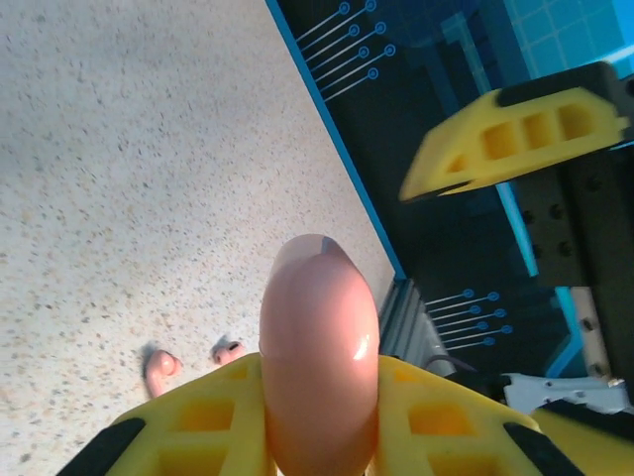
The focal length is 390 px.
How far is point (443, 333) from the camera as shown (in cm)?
76.7

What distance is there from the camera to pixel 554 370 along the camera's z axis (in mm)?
715

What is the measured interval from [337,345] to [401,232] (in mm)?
678

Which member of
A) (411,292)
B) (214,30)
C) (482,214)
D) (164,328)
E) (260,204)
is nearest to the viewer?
(164,328)

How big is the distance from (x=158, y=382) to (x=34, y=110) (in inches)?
7.40

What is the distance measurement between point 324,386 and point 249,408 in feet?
0.049

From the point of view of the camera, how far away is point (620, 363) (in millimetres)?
155

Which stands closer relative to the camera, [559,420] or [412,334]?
[559,420]

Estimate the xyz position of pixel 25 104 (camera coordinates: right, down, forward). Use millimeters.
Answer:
(-180, -82, 236)

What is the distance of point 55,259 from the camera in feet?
0.729

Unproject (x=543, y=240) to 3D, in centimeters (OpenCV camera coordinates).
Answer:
(10.2, 0.1, 17.2)

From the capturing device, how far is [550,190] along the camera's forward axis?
16.3cm

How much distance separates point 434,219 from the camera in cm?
68.9

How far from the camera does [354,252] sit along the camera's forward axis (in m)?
0.566

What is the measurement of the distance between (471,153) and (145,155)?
0.261 m

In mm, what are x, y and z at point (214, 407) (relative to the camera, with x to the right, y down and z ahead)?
(-18, 30, 69)

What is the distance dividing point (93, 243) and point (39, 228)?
1.23 inches

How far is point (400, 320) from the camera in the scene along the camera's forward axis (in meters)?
0.637

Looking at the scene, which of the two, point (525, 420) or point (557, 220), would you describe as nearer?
point (525, 420)

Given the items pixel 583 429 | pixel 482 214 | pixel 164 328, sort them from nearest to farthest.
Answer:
pixel 583 429
pixel 164 328
pixel 482 214

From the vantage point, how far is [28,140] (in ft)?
0.755

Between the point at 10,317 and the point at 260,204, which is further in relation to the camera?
the point at 260,204

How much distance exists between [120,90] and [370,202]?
49.3 centimetres
